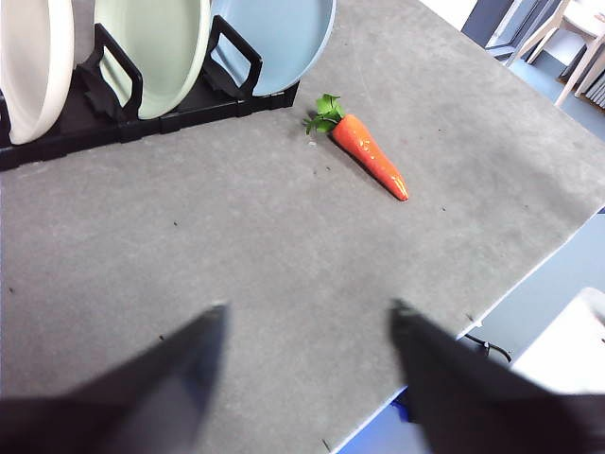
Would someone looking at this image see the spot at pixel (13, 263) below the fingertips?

no

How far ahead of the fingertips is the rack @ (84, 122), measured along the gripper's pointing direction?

37.0 centimeters

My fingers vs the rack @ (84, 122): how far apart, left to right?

left 24.3 centimeters

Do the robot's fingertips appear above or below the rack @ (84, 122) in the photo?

below

